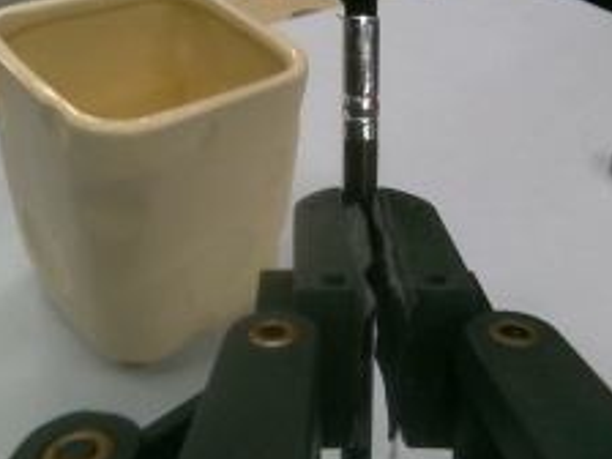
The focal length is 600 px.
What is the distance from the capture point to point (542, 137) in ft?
1.247

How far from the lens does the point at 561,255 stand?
0.984ft

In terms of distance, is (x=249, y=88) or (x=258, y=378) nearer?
(x=258, y=378)

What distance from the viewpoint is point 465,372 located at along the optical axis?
7.4 centimetres

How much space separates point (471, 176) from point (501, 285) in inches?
3.23

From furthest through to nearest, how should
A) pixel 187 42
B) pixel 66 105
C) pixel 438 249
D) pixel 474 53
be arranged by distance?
pixel 474 53 → pixel 187 42 → pixel 66 105 → pixel 438 249

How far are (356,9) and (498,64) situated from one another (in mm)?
387

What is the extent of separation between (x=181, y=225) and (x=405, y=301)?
111 mm

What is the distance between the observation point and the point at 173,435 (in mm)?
67

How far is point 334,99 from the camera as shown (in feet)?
1.244

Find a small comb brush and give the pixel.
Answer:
[359, 80]

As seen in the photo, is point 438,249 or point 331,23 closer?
point 438,249

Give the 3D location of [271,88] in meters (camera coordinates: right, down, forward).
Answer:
(-0.010, -0.041, 0.171)

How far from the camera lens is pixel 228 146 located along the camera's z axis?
0.171 metres

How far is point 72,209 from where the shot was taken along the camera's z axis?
6.49 inches

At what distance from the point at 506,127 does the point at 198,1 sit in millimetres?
243

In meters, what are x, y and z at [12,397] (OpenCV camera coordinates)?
(-0.102, 0.058, 0.207)

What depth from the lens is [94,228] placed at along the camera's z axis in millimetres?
166
